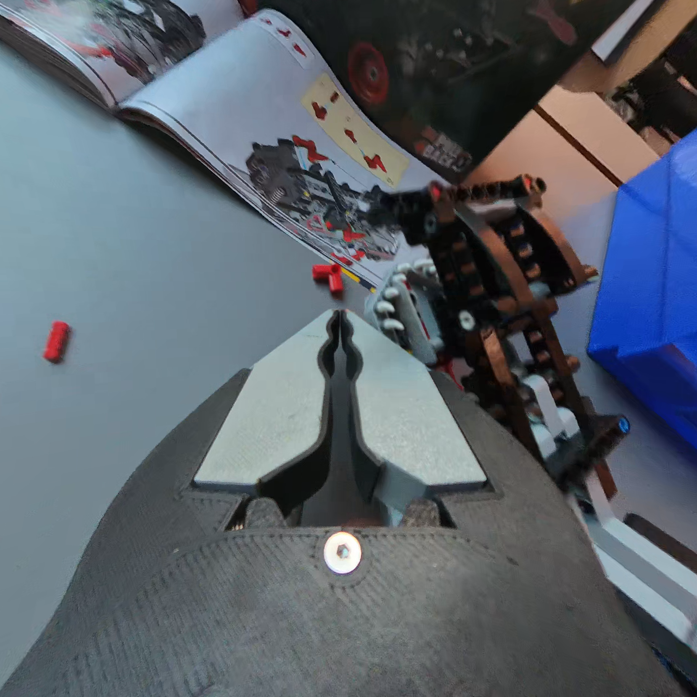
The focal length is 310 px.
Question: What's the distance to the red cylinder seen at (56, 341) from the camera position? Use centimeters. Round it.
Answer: 12 centimetres

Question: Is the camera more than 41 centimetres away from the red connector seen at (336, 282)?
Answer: no

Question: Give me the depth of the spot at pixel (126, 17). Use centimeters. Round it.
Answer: 15 centimetres

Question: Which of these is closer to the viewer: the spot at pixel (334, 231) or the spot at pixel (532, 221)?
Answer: the spot at pixel (532, 221)

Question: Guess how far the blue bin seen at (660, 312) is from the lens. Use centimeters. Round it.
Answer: 21 centimetres

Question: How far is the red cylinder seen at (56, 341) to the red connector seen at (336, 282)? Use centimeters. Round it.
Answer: 12 centimetres

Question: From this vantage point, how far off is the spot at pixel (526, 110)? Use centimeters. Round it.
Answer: 19 centimetres

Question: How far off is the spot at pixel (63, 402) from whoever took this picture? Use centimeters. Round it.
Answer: 11 centimetres

